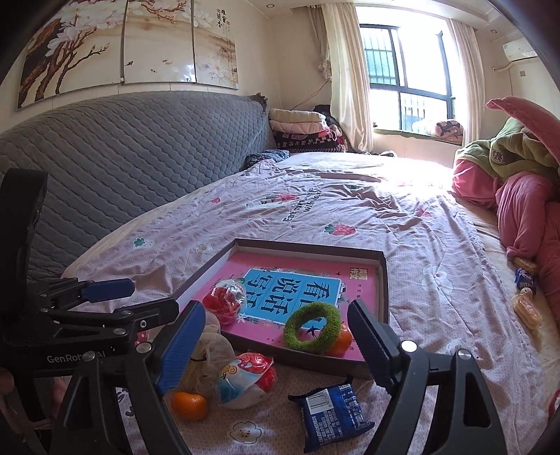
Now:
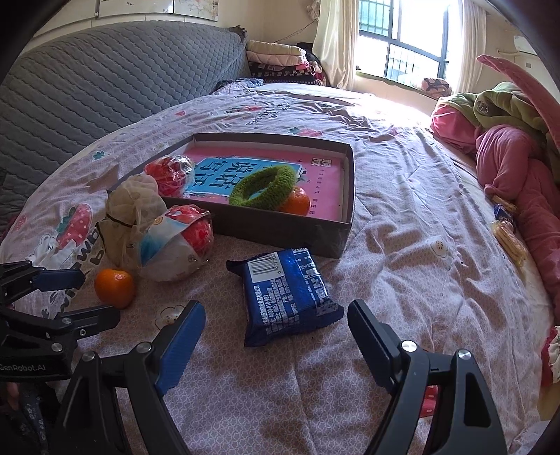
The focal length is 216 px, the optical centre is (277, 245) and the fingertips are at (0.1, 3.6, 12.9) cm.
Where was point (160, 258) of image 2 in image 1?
[238, 399]
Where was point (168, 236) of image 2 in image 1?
[245, 386]
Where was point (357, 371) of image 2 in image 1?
out of view
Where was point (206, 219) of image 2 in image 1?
[272, 366]
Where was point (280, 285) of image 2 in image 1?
[331, 415]
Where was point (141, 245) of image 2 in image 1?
[220, 387]
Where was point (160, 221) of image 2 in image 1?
[235, 371]
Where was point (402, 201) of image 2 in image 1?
[429, 307]
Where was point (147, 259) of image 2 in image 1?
[227, 399]
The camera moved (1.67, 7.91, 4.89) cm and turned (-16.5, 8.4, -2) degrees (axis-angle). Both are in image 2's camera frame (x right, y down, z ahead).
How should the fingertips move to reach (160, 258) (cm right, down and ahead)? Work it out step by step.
Same point in image 1: (238, 399)
Lens distortion: too large to triangulate
Estimated depth ~ 13.1 cm
Right of the camera ~ -8.0 cm
Down from the camera ~ 0.9 cm
Offset = (right, down, depth) - fingertips = (-8.0, 0.9, 13.1) - (0.1, 3.6, 12.9) = (-8.1, -2.7, 0.2) cm
Between the fingers? no
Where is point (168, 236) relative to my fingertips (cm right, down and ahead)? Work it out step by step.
Same point in image 1: (245, 386)
Lens distortion: too large to triangulate
Estimated depth ~ 13.2 cm
Right of the camera ~ -7.4 cm
Down from the camera ~ -0.6 cm
Offset = (right, down, depth) - fingertips = (-7.4, -0.6, 13.2) - (0.1, 3.6, 12.9) = (-7.5, -4.2, 0.3) cm
Between the fingers? no
